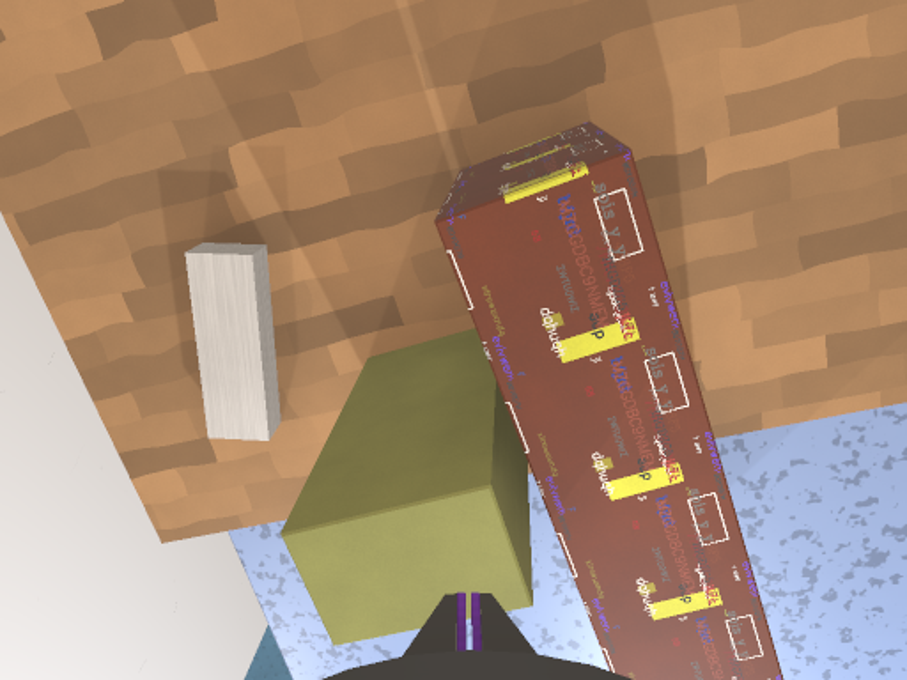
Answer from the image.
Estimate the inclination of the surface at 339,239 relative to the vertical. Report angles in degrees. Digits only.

90

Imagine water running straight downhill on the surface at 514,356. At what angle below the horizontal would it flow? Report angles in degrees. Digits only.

0

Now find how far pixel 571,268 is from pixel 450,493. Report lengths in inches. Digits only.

3.0

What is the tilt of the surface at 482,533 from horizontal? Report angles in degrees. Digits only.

0

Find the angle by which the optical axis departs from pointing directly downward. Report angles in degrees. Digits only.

21

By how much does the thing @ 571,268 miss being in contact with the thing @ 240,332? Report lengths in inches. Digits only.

3.9

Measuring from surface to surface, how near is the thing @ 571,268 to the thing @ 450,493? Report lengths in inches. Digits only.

0.3

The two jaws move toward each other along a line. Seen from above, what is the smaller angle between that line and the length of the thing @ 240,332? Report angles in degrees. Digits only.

88

